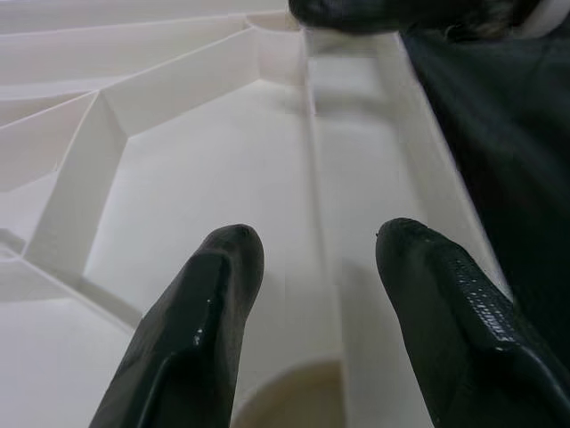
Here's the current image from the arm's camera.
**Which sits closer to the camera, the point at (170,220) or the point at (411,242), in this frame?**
The point at (411,242)

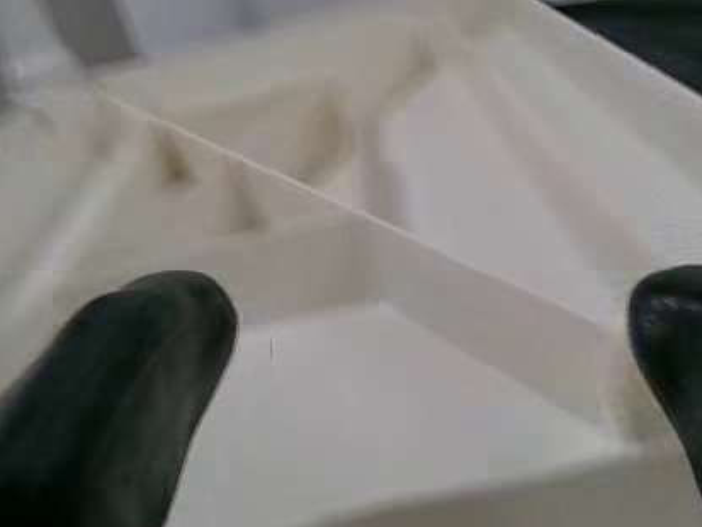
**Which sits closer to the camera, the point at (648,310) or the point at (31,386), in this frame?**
The point at (31,386)

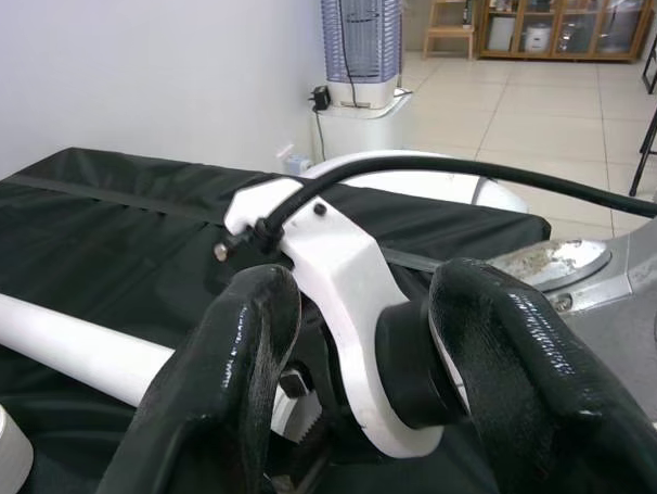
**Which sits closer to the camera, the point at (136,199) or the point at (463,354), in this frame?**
The point at (463,354)

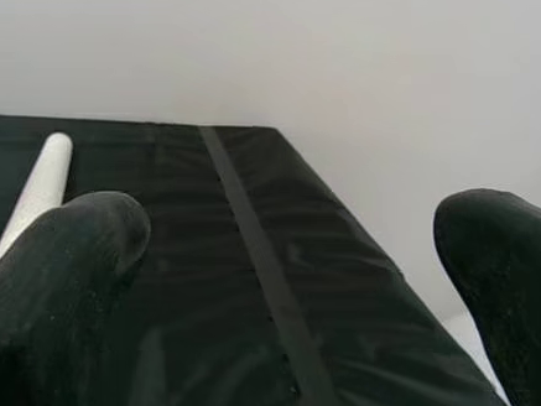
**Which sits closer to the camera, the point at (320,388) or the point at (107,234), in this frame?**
The point at (107,234)

